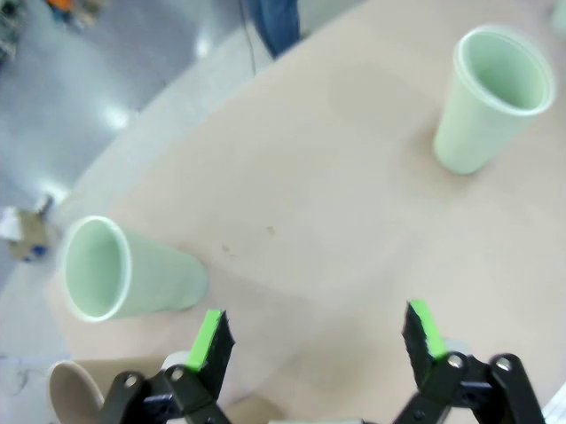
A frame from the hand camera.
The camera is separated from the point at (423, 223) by 33.5 centimeters.
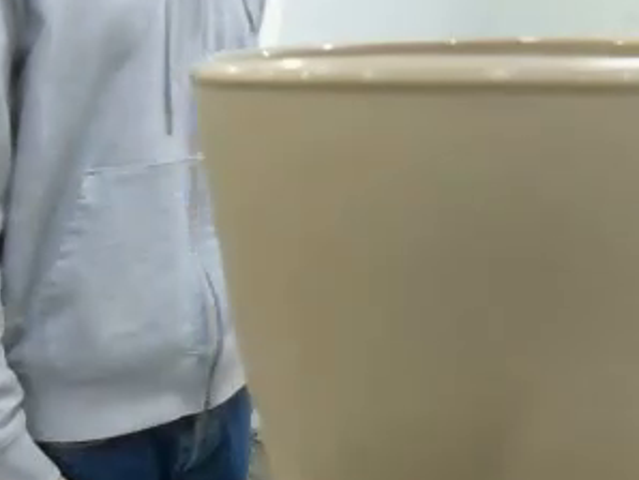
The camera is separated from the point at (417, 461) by 7.2 centimeters.
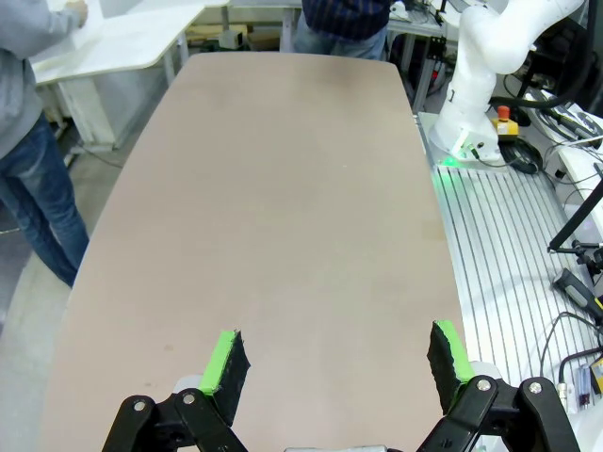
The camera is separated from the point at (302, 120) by 70.3 centimeters.
